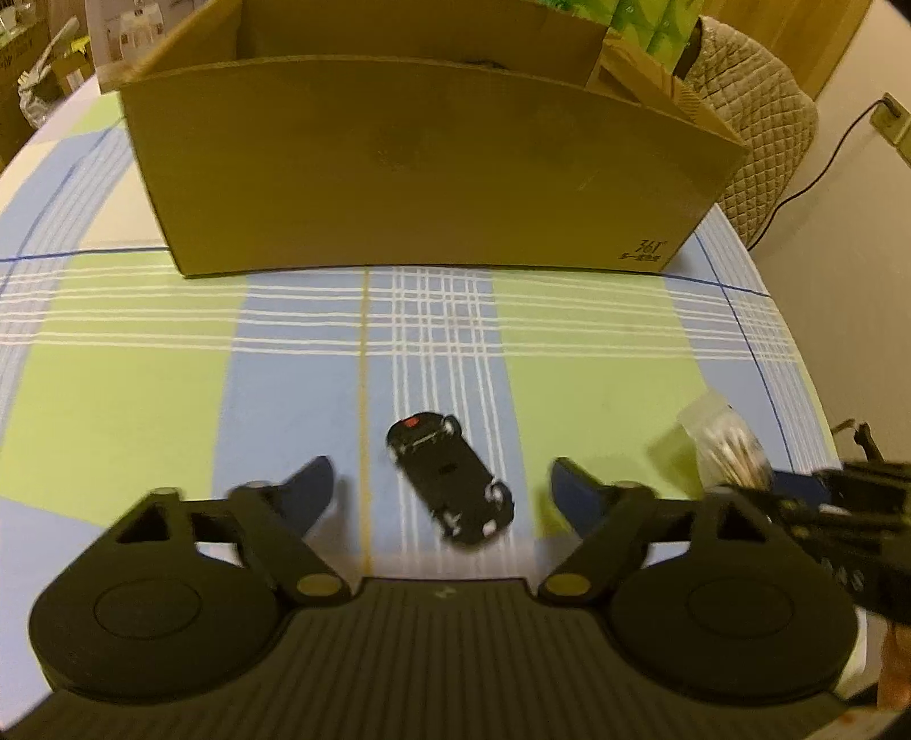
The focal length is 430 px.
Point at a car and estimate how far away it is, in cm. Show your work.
Pixel: (449, 478)
Edges: (418, 498), (480, 458)
Size in the image = sqrt((480 - 418)^2 + (498 - 458)^2) = 74 px
Physical size ≈ 3.1 cm
Depth = focal length * physical size / size in the image = 430 * 3.1 / 74 = 18.0 cm
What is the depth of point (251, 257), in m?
0.213
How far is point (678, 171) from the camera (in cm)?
20.0
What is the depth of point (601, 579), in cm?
6.1
